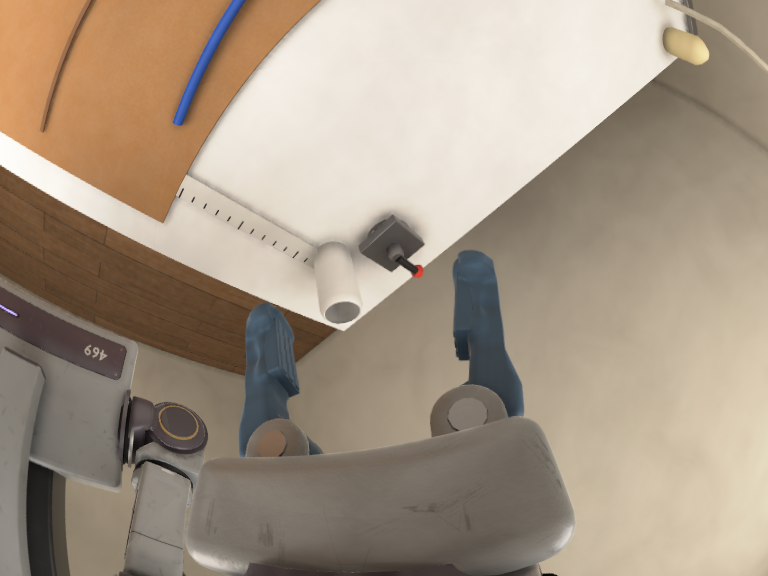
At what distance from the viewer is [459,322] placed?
0.09m

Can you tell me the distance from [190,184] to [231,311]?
145.4 centimetres

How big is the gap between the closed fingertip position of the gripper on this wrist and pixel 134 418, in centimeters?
35.2

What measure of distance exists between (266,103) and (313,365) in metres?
1.95

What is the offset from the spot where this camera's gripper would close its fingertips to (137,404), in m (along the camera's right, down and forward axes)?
(-0.305, 0.144, 0.135)

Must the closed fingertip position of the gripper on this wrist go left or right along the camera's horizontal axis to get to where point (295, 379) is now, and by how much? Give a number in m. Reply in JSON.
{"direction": "left", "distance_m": 0.025}

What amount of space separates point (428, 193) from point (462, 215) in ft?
0.33

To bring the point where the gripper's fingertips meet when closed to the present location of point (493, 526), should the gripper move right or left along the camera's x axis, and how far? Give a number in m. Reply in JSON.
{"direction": "right", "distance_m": 0.023}

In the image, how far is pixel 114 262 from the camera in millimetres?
1122

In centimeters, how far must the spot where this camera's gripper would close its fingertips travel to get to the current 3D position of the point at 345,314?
39.2

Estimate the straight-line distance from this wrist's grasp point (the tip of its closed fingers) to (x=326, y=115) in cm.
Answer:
35.5

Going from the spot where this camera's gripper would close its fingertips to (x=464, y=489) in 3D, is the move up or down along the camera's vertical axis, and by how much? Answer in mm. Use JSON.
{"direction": "down", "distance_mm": 26}

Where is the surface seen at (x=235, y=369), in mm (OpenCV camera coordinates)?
(-1209, 664, 2115)

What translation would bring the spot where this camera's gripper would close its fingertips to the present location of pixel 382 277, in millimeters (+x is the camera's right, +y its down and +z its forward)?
(4, -27, 519)

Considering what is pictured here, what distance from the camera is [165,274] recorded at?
1298 mm

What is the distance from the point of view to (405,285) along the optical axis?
174.0 cm

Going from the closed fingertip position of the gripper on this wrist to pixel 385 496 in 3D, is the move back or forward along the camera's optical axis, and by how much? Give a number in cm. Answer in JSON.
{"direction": "back", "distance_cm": 8.5}

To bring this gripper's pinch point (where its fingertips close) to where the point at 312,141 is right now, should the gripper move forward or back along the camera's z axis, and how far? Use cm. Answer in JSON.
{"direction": "forward", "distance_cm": 26.5}

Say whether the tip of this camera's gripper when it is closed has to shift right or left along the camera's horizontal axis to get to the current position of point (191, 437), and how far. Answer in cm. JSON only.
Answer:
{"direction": "left", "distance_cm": 23.8}

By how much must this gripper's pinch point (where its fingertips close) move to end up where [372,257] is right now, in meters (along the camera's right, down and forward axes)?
(-0.014, -0.061, 0.421)
